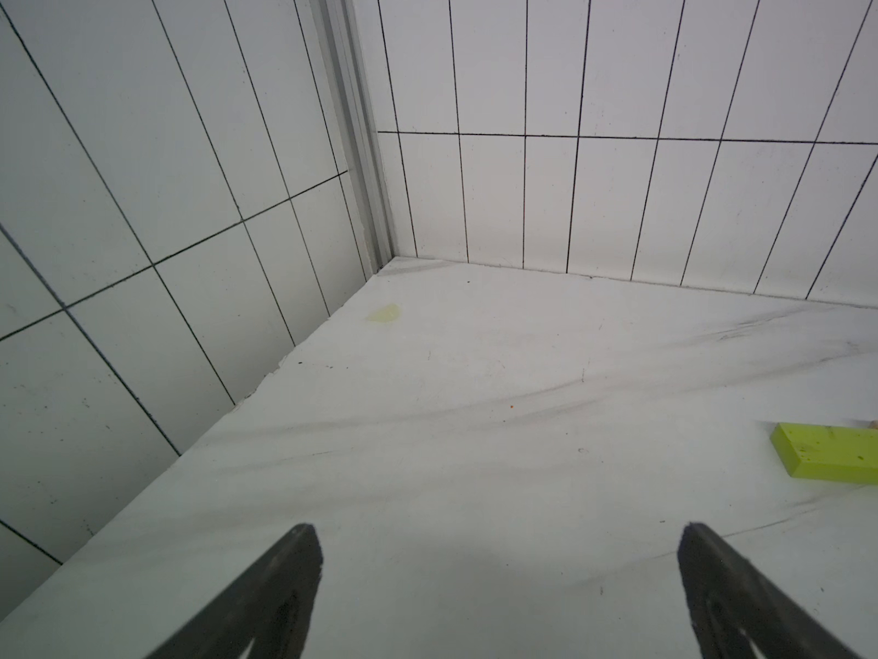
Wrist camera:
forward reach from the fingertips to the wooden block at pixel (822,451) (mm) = 104
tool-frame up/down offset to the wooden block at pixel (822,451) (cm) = 7.1 down
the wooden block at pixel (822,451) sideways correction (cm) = 19.6 right
